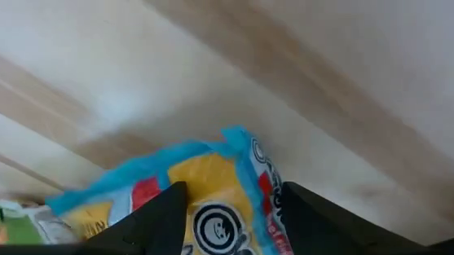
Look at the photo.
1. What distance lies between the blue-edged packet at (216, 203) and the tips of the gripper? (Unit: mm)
14 mm.
